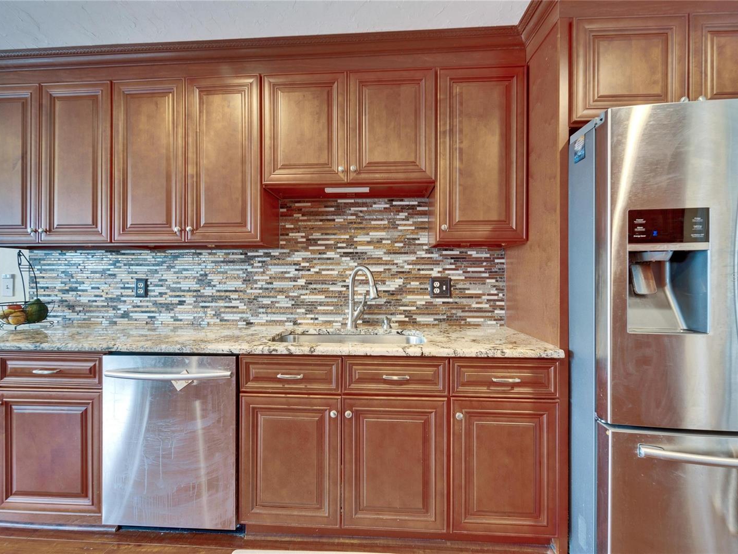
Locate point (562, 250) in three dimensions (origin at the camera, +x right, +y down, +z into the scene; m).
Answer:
(0.83, -0.11, 1.50)

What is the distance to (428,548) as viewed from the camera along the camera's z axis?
5.10 feet

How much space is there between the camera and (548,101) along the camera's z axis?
158 cm

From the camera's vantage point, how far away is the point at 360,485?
1528mm

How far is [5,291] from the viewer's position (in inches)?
90.7

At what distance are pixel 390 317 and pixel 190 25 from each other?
6.16 ft

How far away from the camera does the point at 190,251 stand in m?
2.19

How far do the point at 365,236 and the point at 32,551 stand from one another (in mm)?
2189

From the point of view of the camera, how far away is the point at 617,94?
1.49 metres

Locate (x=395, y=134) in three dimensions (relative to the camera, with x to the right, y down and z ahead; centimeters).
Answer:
(14, -74, 180)

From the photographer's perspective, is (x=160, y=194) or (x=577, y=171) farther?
(x=160, y=194)

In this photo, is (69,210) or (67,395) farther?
(69,210)

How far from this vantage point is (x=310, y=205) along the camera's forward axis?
217 centimetres

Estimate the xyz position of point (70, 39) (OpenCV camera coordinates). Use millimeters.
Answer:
(-1591, -1266, 1810)

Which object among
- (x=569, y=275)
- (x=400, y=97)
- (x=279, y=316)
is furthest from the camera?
(x=279, y=316)

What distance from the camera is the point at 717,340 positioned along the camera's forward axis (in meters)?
1.18

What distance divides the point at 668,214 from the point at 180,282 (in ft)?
8.09

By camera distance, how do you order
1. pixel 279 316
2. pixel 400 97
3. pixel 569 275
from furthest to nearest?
pixel 279 316 → pixel 400 97 → pixel 569 275

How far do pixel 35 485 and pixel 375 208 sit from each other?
221 cm

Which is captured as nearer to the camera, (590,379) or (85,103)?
(590,379)

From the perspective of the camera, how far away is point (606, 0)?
4.84 feet

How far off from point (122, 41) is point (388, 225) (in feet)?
5.77

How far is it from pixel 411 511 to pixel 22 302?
2602 mm
